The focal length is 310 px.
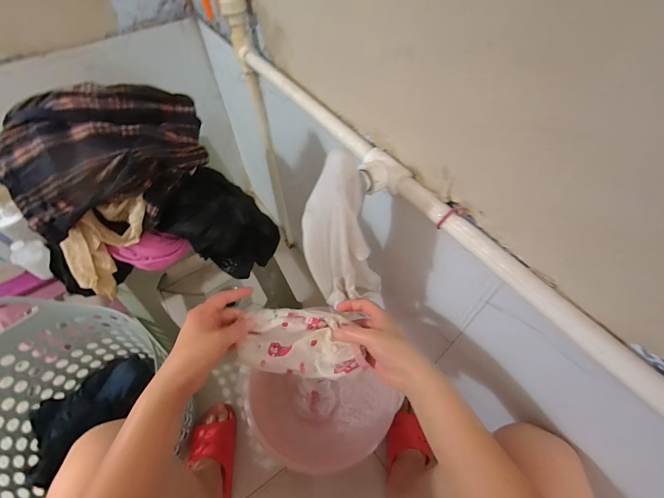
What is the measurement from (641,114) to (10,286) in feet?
4.02

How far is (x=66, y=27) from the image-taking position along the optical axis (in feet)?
2.31

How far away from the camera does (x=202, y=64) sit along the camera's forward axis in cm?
90.9

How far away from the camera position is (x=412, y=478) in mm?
644

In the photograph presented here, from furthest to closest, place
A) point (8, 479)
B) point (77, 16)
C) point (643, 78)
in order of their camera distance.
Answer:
point (77, 16) → point (8, 479) → point (643, 78)

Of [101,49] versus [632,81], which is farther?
[101,49]

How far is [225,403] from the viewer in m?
0.86

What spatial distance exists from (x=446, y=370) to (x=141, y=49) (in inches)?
41.25

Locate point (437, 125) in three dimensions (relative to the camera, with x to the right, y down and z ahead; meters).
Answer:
(0.170, -0.198, 0.503)

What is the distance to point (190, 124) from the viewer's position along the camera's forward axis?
0.43 meters

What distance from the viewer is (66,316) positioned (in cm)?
74.8

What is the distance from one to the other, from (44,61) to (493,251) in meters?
1.02

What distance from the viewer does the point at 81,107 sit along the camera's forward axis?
0.38m

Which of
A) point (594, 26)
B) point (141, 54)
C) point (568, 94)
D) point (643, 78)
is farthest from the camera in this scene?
point (141, 54)

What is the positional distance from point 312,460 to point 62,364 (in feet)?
2.14

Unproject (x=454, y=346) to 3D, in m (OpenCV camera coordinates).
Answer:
(0.197, 0.157, 0.507)

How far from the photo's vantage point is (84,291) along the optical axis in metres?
0.47

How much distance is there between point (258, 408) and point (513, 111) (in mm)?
857

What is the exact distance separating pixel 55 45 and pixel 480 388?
1.14 meters

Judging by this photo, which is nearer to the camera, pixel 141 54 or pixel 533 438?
pixel 533 438

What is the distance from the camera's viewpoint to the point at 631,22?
0.31 m

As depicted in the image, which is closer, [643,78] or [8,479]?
[643,78]

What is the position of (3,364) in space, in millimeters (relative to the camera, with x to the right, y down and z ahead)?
(-691, 243, 660)
